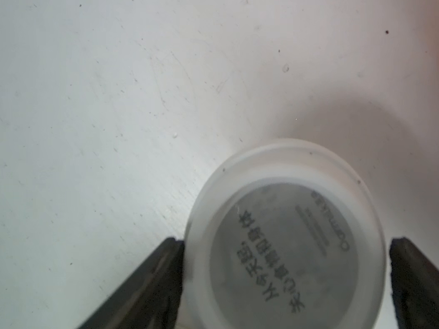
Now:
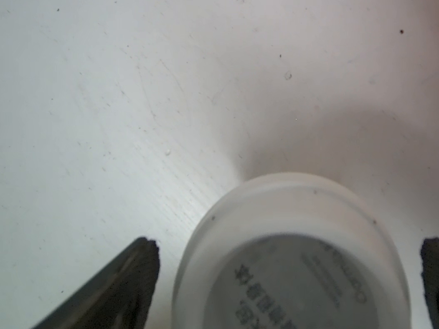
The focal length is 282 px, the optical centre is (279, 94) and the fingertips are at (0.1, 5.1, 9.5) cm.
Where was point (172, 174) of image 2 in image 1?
[178, 156]
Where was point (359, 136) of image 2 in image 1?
[349, 124]
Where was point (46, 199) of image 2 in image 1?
[60, 176]
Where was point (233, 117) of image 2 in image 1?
[235, 105]
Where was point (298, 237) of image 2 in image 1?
[295, 187]
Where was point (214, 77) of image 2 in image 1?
[219, 68]
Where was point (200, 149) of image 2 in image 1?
[204, 133]
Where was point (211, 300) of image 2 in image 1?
[217, 240]
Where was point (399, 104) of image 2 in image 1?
[385, 96]
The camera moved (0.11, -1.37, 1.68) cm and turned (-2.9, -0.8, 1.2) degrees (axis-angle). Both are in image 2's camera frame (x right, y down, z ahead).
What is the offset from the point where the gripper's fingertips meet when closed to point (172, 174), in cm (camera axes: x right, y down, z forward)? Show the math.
Same point in image 1: (178, 156)
Lens distortion: small
Corrected for the turn = (178, 156) rotated by (2.9, 0.8, -1.2) degrees = (185, 143)
Disparity in y = 143 − 174 = -31 px
Pixels from centre = 143 − 94 = 49 px
Depth = (focal length × move down − pixels from centre × move ahead) / disparity = (282 × (-1.37) − 49 × 1.68) / (-31) = (-386.34 − 82.32) / (-31) = -468.66 / (-31) = 15.1 cm
Right of the camera ≈ -5.7 cm
Down from the camera ≈ 4.0 cm
From the fingertips = (right, down, depth) − fingertips = (-5.7, 4.0, 15.1) − (0.1, 5.1, 9.5) = (-5.8, -1.1, 5.6) cm
Between the fingers? no
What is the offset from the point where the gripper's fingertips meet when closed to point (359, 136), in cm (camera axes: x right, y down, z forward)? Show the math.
Same point in image 1: (349, 124)
Lens distortion: small
Corrected for the turn = (349, 124) rotated by (2.9, 0.8, -1.2) degrees = (353, 108)
Disparity in y = 108 − 136 = -28 px
Pixels from centre = 108 − 94 = 14 px
Depth = (focal length × move down − pixels from centre × move ahead) / disparity = (282 × (-1.37) − 14 × 1.68) / (-28) = (-386.34 − 23.52) / (-28) = -409.86 / (-28) = 14.6 cm
Right of the camera ≈ 4.2 cm
Down from the camera ≈ 2.0 cm
From the fingertips = (right, down, depth) − fingertips = (4.2, 2.0, 14.6) − (0.1, 5.1, 9.5) = (4.1, -3.1, 5.1) cm
Between the fingers? no
